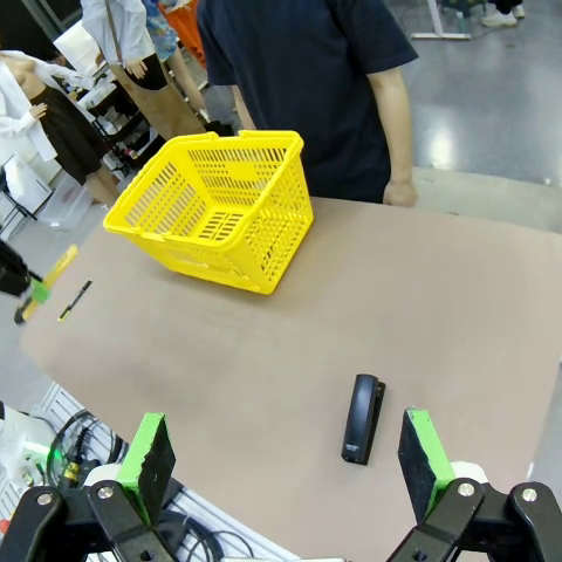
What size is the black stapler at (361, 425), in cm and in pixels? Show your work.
True size ≈ 11.7 cm
Endpoints: (353, 463), (372, 376)
Size in the image = √((372 − 353)² + (463 − 376)²) = 89 px
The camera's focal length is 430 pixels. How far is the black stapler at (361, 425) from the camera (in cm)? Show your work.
Distance = focal length × true size / size in the image = 430 × 11.7 / 89 = 56.5 cm
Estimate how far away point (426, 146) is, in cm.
216.4
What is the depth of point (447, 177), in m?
1.994
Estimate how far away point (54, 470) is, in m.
0.883
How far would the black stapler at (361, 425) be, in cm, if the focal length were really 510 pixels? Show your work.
Distance = focal length × true size / size in the image = 510 × 11.7 / 89 = 67.0 cm
